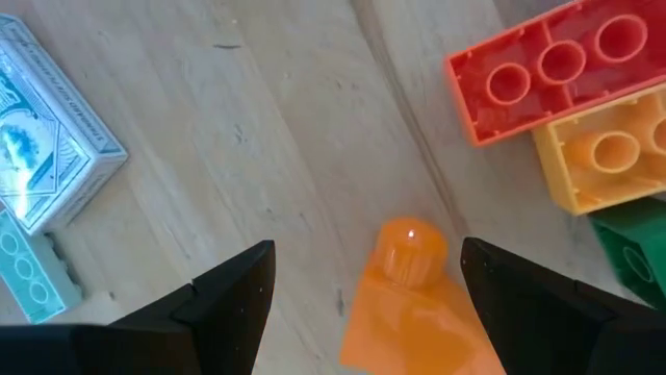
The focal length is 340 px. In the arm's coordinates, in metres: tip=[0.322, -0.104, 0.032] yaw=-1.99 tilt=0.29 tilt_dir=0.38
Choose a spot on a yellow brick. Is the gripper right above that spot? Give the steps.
Yellow brick: pixel (609, 156)
Spot straight below the gripper: (378, 221)
Offset right in the image ≈ 0.075 m
Offset up in the image ≈ 0.029 m
Image right, in the arm's axes = (cos(yaw), sin(yaw)) = (cos(-1.99), sin(-1.99)) = (-0.407, -0.913)
Image up, in the arm's axes = (-sin(yaw), cos(yaw)) = (0.913, -0.407)
Move = offset right * image right + offset up * image up = 0.075 * (-0.407, -0.913) + 0.029 * (0.913, -0.407) = (-0.004, -0.080) m
Goal = tip + move = (0.322, -0.104) + (-0.004, -0.080) = (0.318, -0.184) m
Distance to move = sqrt((-0.004)^2 + (-0.080)^2) = 0.080 m
Lined up (within 0.02 m)? 0.080 >= 0.02, so no
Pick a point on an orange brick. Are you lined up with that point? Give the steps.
Orange brick: pixel (411, 297)
Spot straight below the gripper: (378, 221)
Offset right in the image ≈ 0.014 m
Offset up in the image ≈ -0.020 m
Image right, in the arm's axes = (cos(yaw), sin(yaw)) = (cos(-1.99), sin(-1.99)) = (-0.407, -0.913)
Image up, in the arm's axes = (-sin(yaw), cos(yaw)) = (0.913, -0.407)
Move = offset right * image right + offset up * image up = 0.014 * (-0.407, -0.913) + (-0.020) * (0.913, -0.407) = (-0.024, -0.005) m
Goal = tip + move = (0.322, -0.104) + (-0.024, -0.005) = (0.298, -0.109) m
Distance to move = sqrt((-0.024)^2 + (-0.005)^2) = 0.025 m
Lined up (within 0.02 m)? 0.025 >= 0.02, so no
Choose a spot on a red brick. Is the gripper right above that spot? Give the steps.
Red brick: pixel (552, 68)
Spot straight below the gripper: (378, 221)
Offset right in the image ≈ 0.056 m
Offset up in the image ≈ 0.057 m
Image right, in the arm's axes = (cos(yaw), sin(yaw)) = (cos(-1.99), sin(-1.99)) = (-0.407, -0.913)
Image up, in the arm's axes = (-sin(yaw), cos(yaw)) = (0.913, -0.407)
Move = offset right * image right + offset up * image up = 0.056 * (-0.407, -0.913) + 0.057 * (0.913, -0.407) = (0.029, -0.074) m
Goal = tip + move = (0.322, -0.104) + (0.029, -0.074) = (0.351, -0.178) m
Distance to move = sqrt(0.029^2 + (-0.074)^2) = 0.079 m
Lined up (within 0.02 m)? 0.079 >= 0.02, so no
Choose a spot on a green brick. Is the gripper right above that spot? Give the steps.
Green brick: pixel (635, 250)
Spot straight below the gripper: (378, 221)
Offset right in the image ≈ 0.086 m
Offset up in the image ≈ -0.001 m
Image right, in the arm's axes = (cos(yaw), sin(yaw)) = (cos(-1.99), sin(-1.99)) = (-0.407, -0.913)
Image up, in the arm's axes = (-sin(yaw), cos(yaw)) = (0.913, -0.407)
Move = offset right * image right + offset up * image up = 0.086 * (-0.407, -0.913) + (-0.001) * (0.913, -0.407) = (-0.036, -0.078) m
Goal = tip + move = (0.322, -0.104) + (-0.036, -0.078) = (0.286, -0.182) m
Distance to move = sqrt((-0.036)^2 + (-0.078)^2) = 0.086 m
Lined up (within 0.02 m)? 0.086 >= 0.02, so no
